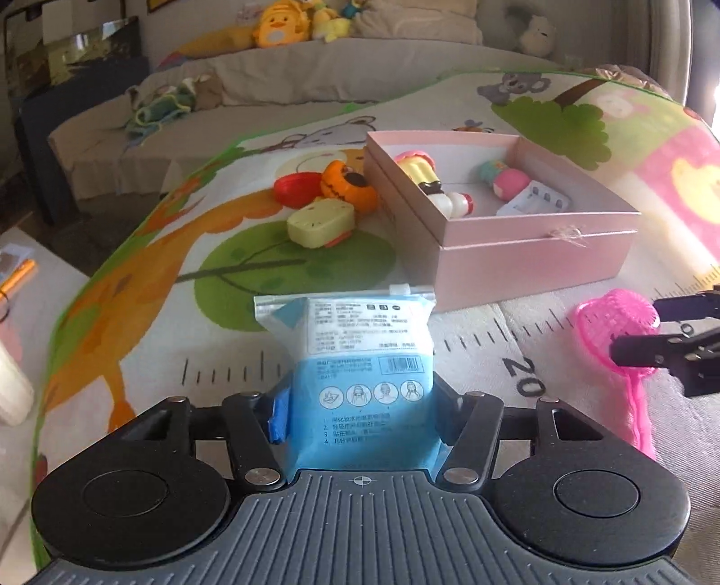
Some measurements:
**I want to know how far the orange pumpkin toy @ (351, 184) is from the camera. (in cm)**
28.6 cm

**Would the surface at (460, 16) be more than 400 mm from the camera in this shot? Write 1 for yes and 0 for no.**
1

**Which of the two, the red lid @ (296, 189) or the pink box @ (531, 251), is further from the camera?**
the red lid

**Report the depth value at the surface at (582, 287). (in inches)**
9.2 in

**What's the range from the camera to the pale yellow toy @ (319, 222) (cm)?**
25.6 cm

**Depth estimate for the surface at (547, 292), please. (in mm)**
230 mm

